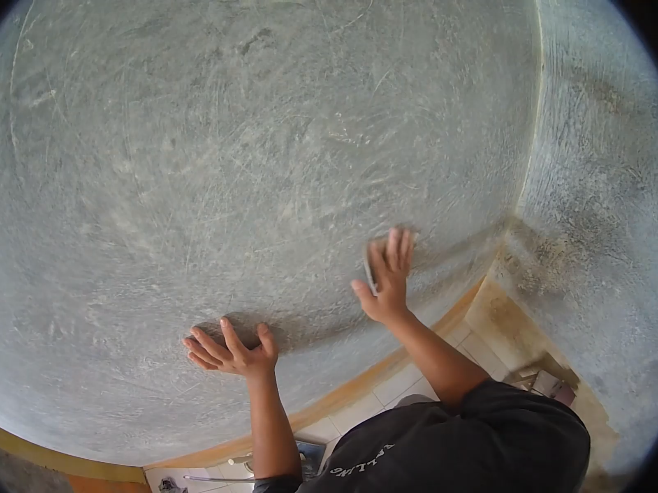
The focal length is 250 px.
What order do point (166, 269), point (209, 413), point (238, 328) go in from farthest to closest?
point (209, 413)
point (238, 328)
point (166, 269)

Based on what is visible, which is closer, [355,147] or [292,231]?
[355,147]

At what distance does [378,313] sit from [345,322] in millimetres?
128

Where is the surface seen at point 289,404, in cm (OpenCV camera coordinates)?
(-12.9, 54.4, 74.4)

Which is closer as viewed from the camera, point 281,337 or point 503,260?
point 281,337

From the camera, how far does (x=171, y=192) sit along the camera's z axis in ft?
0.615

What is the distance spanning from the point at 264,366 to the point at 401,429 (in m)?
0.241

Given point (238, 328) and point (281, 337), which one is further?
point (281, 337)

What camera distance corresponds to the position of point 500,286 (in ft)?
3.292

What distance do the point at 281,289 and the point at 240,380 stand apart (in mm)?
272

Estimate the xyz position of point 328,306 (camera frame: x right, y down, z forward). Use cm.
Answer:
(0.0, 10.7, 44.5)

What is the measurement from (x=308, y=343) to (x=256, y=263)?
281 millimetres

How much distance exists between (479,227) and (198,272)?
67.6cm

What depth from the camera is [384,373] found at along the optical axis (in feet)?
4.062

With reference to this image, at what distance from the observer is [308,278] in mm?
364

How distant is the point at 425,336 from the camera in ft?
1.352

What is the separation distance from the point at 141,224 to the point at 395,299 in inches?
15.47

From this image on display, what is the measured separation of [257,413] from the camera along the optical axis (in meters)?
0.362

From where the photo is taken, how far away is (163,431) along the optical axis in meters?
0.456

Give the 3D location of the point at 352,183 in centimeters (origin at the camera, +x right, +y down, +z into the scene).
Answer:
(2.9, -7.7, 29.9)

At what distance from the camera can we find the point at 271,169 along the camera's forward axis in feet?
0.760

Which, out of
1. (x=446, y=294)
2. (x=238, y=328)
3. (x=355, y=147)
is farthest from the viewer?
(x=446, y=294)

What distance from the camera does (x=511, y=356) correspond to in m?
1.073
